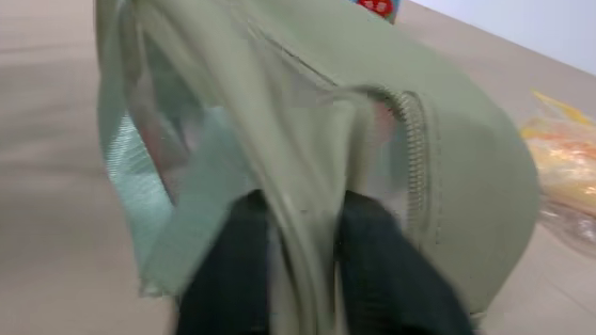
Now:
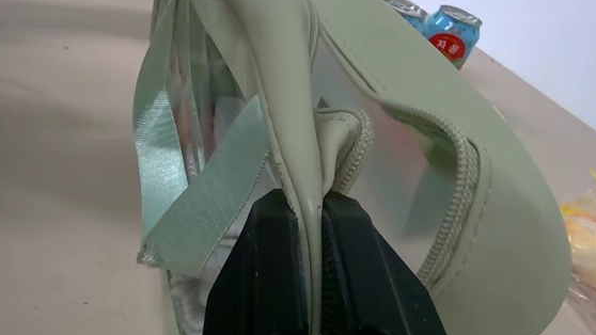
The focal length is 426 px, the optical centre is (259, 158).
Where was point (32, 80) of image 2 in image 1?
out of view
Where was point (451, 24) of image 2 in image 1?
out of view
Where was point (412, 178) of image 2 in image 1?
moved
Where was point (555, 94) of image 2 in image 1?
[493, 27]
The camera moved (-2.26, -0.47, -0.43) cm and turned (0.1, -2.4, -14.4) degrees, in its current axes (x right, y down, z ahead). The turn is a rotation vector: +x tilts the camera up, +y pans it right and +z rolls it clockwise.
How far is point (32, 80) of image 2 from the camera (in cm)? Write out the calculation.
Same point in image 1: out of view, so can't triangulate
Estimated depth ≈ 33.1 cm
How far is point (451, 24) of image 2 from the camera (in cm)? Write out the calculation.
Same point in image 1: out of view, so can't triangulate
Estimated depth ≈ 50.2 cm
